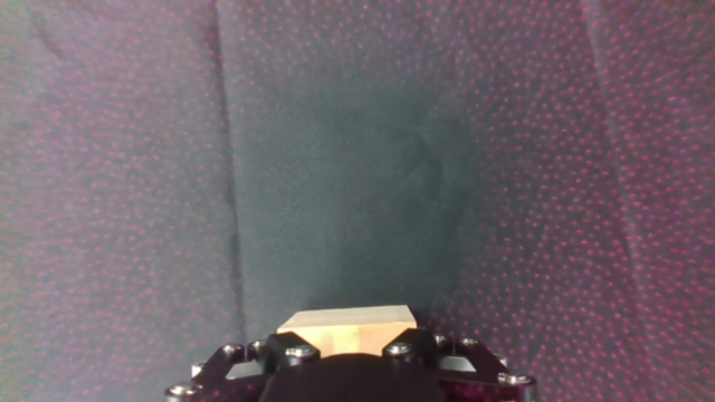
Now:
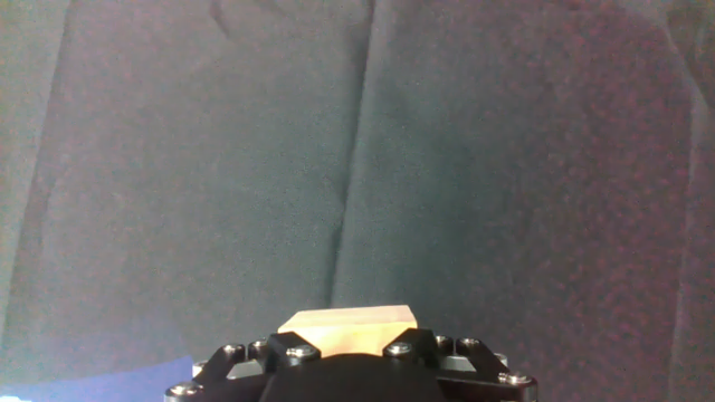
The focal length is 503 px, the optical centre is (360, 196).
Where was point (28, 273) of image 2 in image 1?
out of view
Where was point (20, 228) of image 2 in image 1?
out of view
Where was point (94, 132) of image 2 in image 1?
out of view
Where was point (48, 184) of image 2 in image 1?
out of view
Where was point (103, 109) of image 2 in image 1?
out of view
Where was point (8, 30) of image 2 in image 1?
out of view
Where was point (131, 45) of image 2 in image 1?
out of view
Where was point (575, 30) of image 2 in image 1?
out of view
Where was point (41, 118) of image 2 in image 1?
out of view
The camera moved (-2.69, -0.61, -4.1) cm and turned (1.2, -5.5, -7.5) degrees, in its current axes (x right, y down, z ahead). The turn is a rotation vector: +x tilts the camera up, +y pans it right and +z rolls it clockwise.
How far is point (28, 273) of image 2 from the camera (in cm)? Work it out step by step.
Same point in image 1: out of view, so can't triangulate
Depth by eye: about 34.7 cm
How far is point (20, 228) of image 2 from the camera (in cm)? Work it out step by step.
Same point in image 1: out of view, so can't triangulate
Depth by eye: about 35.1 cm
